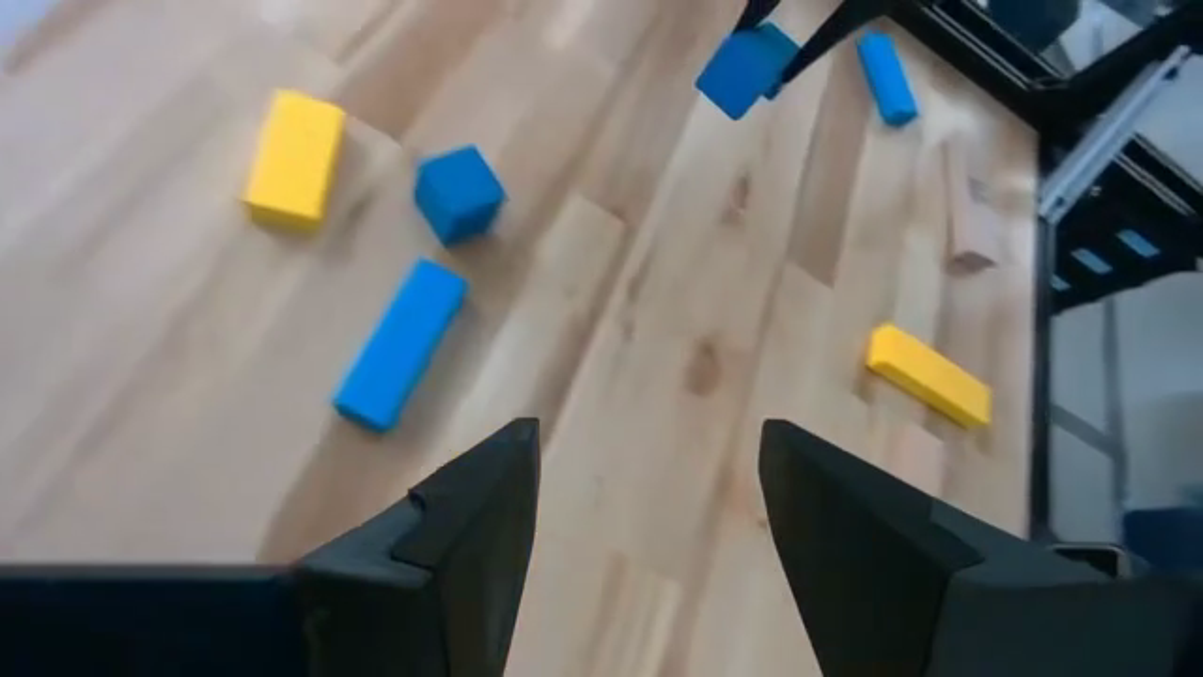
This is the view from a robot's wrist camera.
Question: If the lens is focused on the blue bar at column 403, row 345, should I tell the photographer to turn the focus farther or nearer to sharpen the yellow block at column 905, row 360?
A: farther B: nearer
Answer: A

Question: If you ran a tape measure from the lens to each object, which of the blue bar or the yellow block at column 905, row 360 would give the larger reading?
A: the yellow block B: the blue bar
Answer: A

Question: If this camera image were flipped horizontally twice, which side of the blue cube at column 457, row 194 would the yellow block at column 905, row 360 be on: right or left?
A: right B: left
Answer: A

Question: A horizontal scan of the image sees the blue bar before the yellow block at column 905, row 360. At which edge, left or right, does the scan finish?
A: left B: right
Answer: B

Question: Which side edge, left or right, could the blue bar reach with the shorter sideways trip?
A: left B: right
Answer: A

